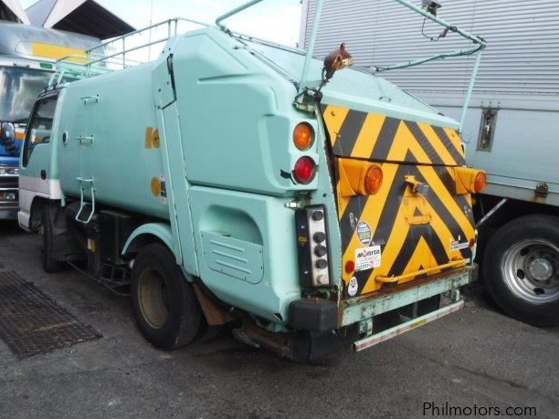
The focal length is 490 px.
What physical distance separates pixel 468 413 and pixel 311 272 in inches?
59.1

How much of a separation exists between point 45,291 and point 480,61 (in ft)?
17.0

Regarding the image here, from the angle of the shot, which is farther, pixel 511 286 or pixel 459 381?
pixel 511 286

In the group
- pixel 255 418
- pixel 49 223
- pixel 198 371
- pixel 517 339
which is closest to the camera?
pixel 255 418

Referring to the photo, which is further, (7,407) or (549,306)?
(549,306)

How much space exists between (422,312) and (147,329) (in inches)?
83.7

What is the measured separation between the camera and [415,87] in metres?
5.60

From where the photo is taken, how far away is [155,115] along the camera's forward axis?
3468 mm

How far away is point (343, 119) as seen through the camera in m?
2.84

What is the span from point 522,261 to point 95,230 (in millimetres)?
4183

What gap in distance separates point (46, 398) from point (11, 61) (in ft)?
20.6

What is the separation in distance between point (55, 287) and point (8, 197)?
292cm

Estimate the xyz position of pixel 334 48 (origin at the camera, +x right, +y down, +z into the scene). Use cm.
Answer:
(74, -214, 648)

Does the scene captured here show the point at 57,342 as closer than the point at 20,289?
Yes

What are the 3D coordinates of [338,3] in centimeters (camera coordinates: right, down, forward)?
(77, -271, 639)

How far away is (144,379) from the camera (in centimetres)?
337

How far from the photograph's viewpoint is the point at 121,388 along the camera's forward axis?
128 inches

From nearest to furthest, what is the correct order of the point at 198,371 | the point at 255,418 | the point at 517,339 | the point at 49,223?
the point at 255,418, the point at 198,371, the point at 517,339, the point at 49,223

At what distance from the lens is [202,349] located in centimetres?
386

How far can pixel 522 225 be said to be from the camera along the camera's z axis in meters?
4.73

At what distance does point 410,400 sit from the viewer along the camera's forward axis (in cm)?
324

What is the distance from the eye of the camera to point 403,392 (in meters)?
3.34

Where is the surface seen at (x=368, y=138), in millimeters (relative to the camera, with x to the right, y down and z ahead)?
(545, -436, 2981)
